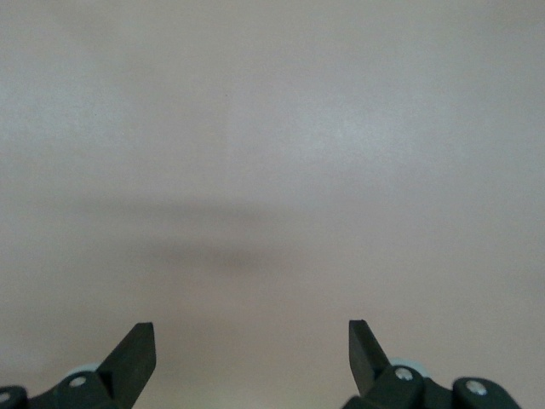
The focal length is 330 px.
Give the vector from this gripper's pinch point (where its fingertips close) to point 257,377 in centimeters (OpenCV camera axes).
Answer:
(-2.3, 28.5, 49.4)

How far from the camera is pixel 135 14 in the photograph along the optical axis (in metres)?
0.585

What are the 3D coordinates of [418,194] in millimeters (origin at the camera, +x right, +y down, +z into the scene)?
(259, -20, 592)

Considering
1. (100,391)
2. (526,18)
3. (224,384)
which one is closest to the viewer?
(100,391)

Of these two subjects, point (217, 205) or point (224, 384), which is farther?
point (224, 384)

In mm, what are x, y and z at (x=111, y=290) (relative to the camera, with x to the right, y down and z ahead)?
(-325, 168, 654)

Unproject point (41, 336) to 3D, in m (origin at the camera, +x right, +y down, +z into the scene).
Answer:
(-0.485, 0.273, 0.678)

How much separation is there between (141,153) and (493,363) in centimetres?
77.7

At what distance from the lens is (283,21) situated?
0.570 meters

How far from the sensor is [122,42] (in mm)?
592

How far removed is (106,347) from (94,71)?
54.4cm

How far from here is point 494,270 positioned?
0.601 meters

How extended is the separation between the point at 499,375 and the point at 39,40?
1069 mm

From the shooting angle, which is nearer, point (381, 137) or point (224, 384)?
point (381, 137)

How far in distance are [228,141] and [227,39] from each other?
6.97 inches

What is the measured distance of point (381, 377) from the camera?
0.109 metres

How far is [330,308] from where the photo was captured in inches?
24.78

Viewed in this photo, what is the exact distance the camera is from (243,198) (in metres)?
0.614

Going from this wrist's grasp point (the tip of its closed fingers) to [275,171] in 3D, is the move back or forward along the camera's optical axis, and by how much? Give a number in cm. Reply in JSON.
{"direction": "forward", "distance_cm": 44.0}

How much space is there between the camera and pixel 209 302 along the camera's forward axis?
2.112 feet

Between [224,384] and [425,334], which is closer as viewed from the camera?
[425,334]

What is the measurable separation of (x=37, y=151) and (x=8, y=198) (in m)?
0.114

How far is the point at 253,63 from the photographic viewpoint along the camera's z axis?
582 millimetres

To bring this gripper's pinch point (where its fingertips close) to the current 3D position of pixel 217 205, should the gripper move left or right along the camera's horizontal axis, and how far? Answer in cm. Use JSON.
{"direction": "left", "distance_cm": 9.6}

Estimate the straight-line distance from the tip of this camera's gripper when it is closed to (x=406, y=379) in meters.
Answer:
0.081

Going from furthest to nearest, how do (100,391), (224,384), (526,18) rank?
1. (224,384)
2. (526,18)
3. (100,391)

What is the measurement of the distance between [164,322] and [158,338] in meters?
0.038
